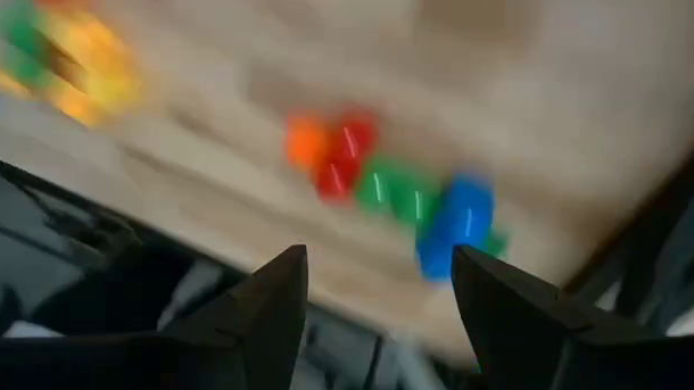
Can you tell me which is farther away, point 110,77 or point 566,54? Point 110,77
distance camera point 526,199 27.7 cm
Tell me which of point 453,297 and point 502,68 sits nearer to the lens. Point 502,68
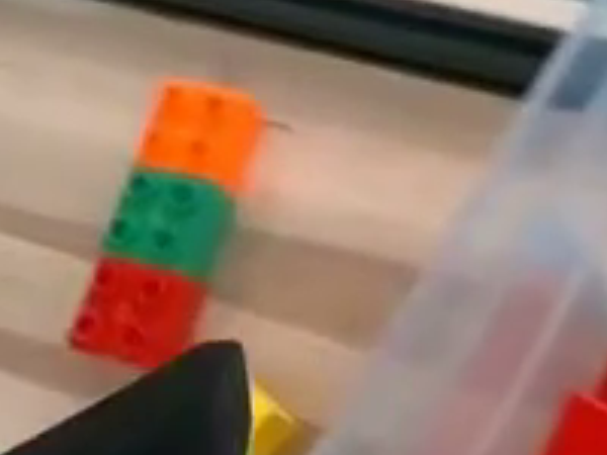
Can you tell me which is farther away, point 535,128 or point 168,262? Point 168,262
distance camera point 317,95 35.5 cm
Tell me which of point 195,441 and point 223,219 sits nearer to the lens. Point 195,441
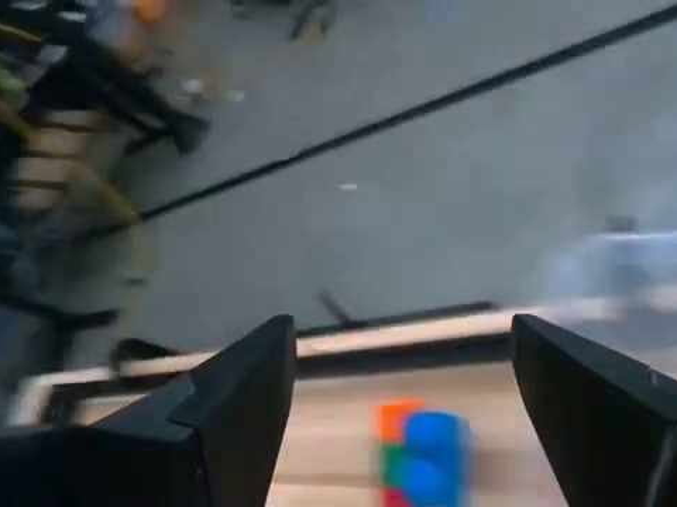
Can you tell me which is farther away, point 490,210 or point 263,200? Point 263,200
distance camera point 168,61 404.3 cm
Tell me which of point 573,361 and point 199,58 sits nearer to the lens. Point 573,361
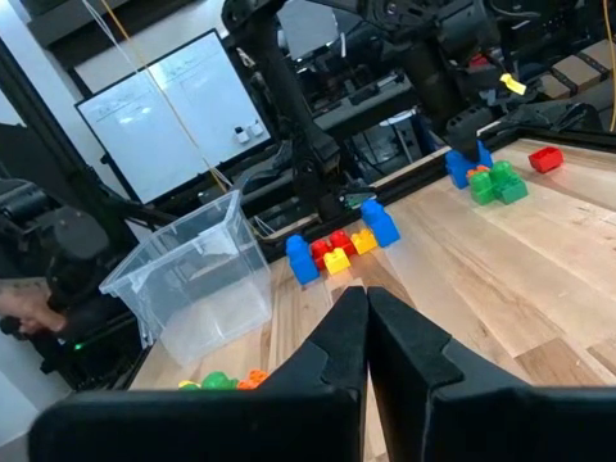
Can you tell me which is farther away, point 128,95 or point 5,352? Point 128,95
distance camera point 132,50 338.3 cm
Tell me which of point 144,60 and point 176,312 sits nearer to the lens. Point 176,312
